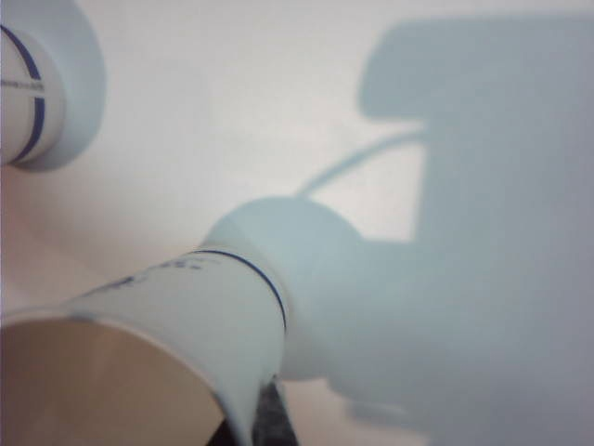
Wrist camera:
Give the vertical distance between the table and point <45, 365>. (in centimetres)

7.7 cm

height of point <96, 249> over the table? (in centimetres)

0.0 cm

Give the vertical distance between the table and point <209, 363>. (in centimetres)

8.1 cm

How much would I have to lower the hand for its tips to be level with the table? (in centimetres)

6.9 cm

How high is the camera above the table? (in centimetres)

14.8 cm

